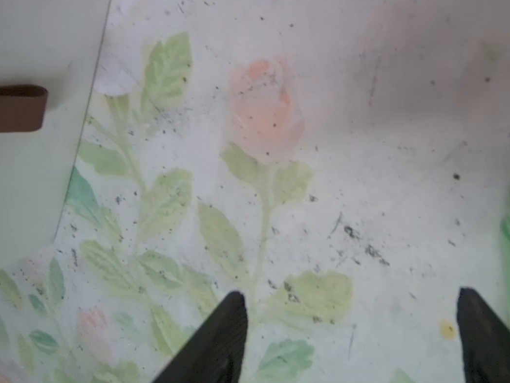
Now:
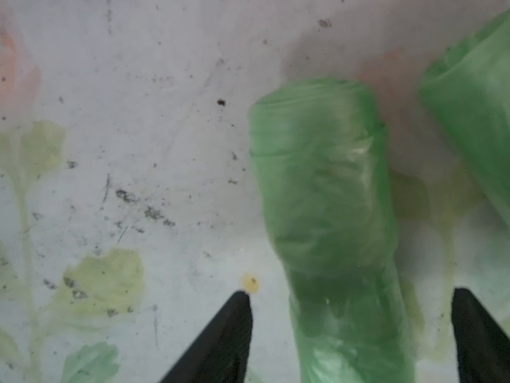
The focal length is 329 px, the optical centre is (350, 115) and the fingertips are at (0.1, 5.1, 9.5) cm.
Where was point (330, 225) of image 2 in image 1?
out of view
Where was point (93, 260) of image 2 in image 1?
[311, 275]
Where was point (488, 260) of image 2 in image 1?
out of view
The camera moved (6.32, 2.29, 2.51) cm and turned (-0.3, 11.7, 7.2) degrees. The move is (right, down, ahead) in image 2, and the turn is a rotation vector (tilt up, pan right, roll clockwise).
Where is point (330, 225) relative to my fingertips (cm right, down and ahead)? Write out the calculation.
Same point in image 1: out of view, so can't triangulate
Depth by eye ≈ 8.8 cm
Right of the camera ≈ -0.5 cm
Down from the camera ≈ 2.7 cm
Offset = (right, down, depth) - fingertips = (-0.5, 2.7, 8.8) - (0.1, 5.1, 9.5) = (-0.6, -2.4, -0.7) cm
Between the fingers? no
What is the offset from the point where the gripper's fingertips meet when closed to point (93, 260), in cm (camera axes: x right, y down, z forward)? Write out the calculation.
Same point in image 1: (311, 275)
Lens distortion: small
Corrected for the turn = (311, 275) rotated by (0.3, -11.7, -7.2) degrees = (262, 287)
Shift in x = 262 - 93 = 169 px
Pixels from centre = 262 - 350 = -88 px
Depth = (focal length * move right - pixels from centre * move ahead) / shift = (329 * 6.32 - (-88) * 2.51) / 169 = (2079.28 - (-220.88)) / 169 = 2300.16 / 169 = 13.6 cm
Right of the camera ≈ -10.7 cm
Down from the camera ≈ 5.6 cm
Offset = (right, down, depth) - fingertips = (-10.7, 5.6, 13.6) - (0.1, 5.1, 9.5) = (-10.8, 0.5, 4.1) cm
Between the fingers? no
